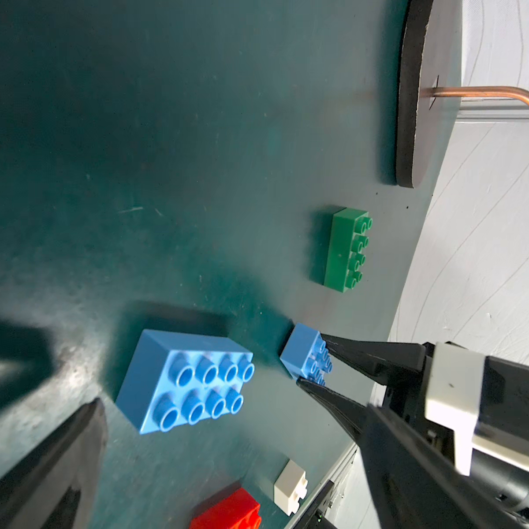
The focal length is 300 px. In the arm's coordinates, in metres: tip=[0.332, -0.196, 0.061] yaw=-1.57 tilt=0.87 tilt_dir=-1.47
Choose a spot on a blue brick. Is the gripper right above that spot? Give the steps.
Blue brick: at (188, 373)
Where the gripper would land: (176, 378)
Gap right in the picture ~ 0.006 m
Gap up in the picture ~ -0.002 m
Picture right, in the arm's axes = (cos(yaw), sin(yaw)) = (cos(-1.57), sin(-1.57)) = (0.001, -1.000)
Picture up, in the arm's axes = (-sin(yaw), cos(yaw)) = (1.000, 0.001)
Move = gap right * picture right + gap up * picture up = 0.006 * (0.001, -1.000) + (-0.002) * (1.000, 0.001) = (-0.002, -0.006) m
Goal = tip + move = (0.332, -0.196) + (-0.002, -0.006) = (0.330, -0.202) m
Distance to move = sqrt((-0.002)**2 + (-0.006)**2) = 0.006 m
Lined up (within 0.02 m)? 0.006 < 0.02, so yes
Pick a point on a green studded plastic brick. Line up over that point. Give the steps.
Green studded plastic brick: at (352, 221)
Where the gripper would land: (176, 378)
Gap right in the picture ~ 0.176 m
Gap up in the picture ~ 0.018 m
Picture right, in the arm's axes = (cos(yaw), sin(yaw)) = (cos(-1.57), sin(-1.57)) = (0.001, -1.000)
Picture up, in the arm's axes = (-sin(yaw), cos(yaw)) = (1.000, 0.001)
Move = gap right * picture right + gap up * picture up = 0.176 * (0.001, -1.000) + 0.018 * (1.000, 0.001) = (0.018, -0.176) m
Goal = tip + move = (0.332, -0.196) + (0.018, -0.176) = (0.350, -0.372) m
Distance to move = sqrt(0.018**2 + (-0.176)**2) = 0.177 m
Lined up before the move (within 0.02 m)? 0.177 >= 0.02, so no
